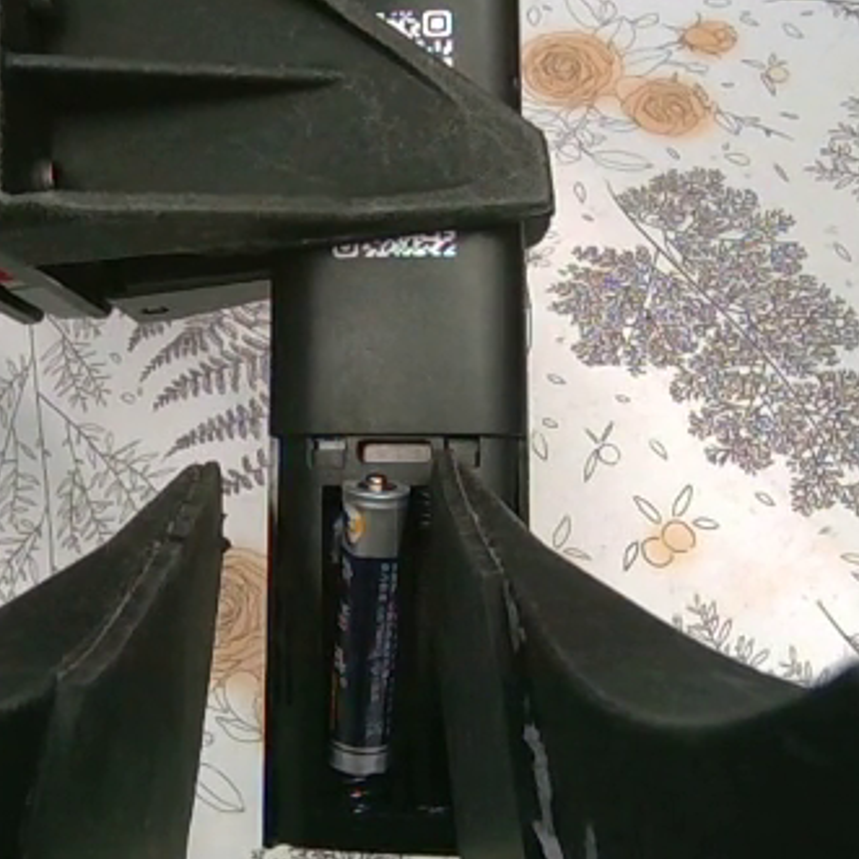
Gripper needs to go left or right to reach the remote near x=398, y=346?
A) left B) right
B

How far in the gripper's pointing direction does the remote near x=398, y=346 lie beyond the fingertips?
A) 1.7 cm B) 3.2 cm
A

